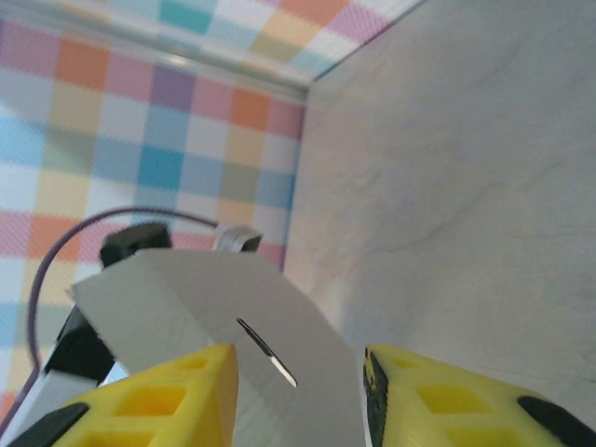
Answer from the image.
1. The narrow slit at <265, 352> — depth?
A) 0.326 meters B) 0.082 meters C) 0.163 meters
C)
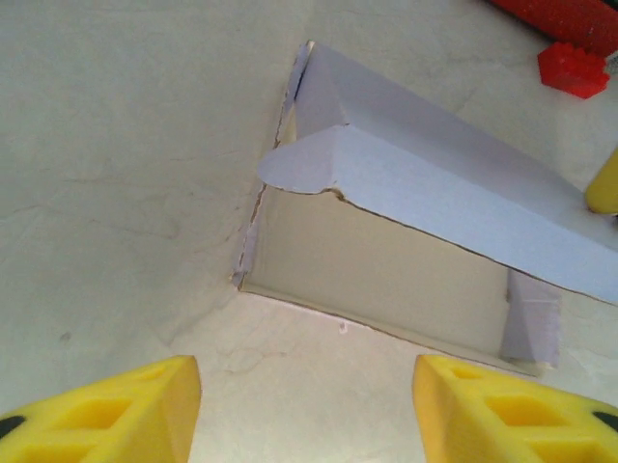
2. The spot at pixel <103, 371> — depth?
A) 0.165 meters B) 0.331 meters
A)
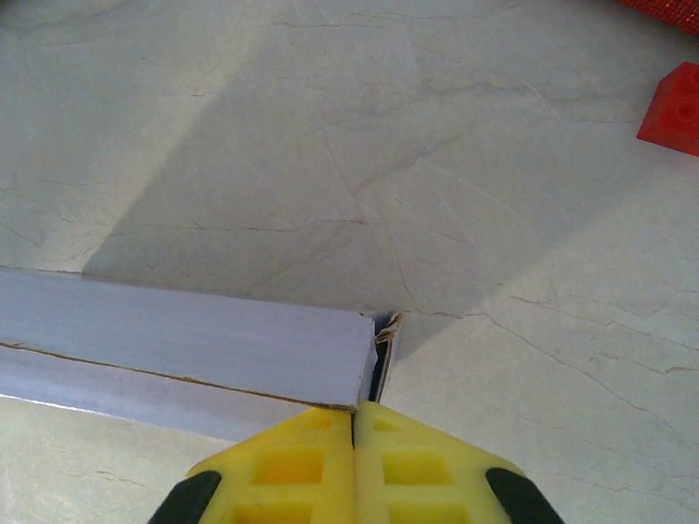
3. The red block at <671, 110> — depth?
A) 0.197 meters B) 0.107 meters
A)
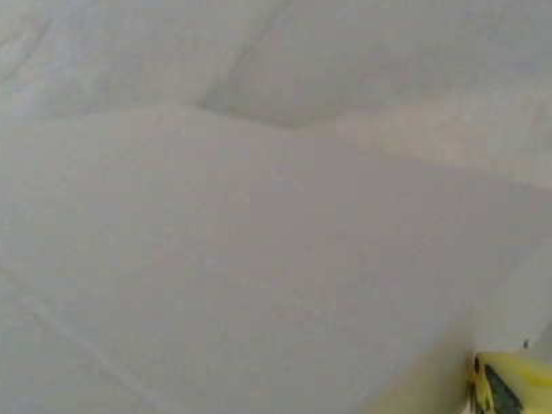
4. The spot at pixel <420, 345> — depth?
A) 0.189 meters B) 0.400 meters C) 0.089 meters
C)
